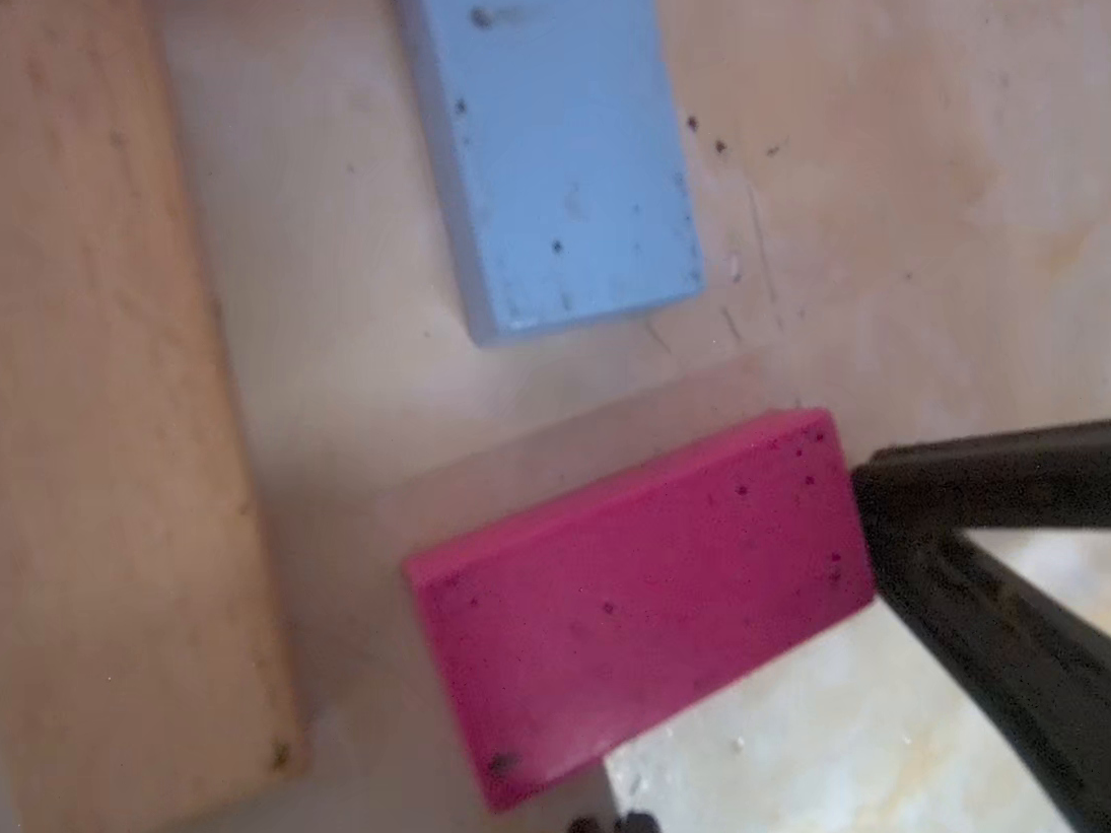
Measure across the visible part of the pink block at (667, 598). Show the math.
True size: about 5.9 cm
Edge pixels: (448, 687), (858, 522)
Size in the image = sqrt((858 - 448)^2 + (687 - 522)^2) = 442 px
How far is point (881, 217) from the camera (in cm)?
11.6
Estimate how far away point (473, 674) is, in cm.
7.6
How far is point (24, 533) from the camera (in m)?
0.062
